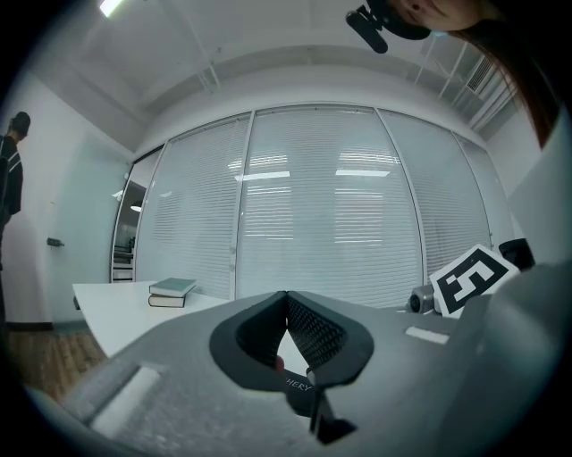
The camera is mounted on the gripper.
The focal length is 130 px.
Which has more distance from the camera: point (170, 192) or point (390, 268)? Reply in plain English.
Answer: Point (170, 192) is the more distant one.
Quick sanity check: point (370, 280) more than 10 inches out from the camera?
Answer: Yes
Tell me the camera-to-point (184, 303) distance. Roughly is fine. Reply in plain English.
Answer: It's about 20 inches away.
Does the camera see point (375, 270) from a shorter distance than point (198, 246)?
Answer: Yes
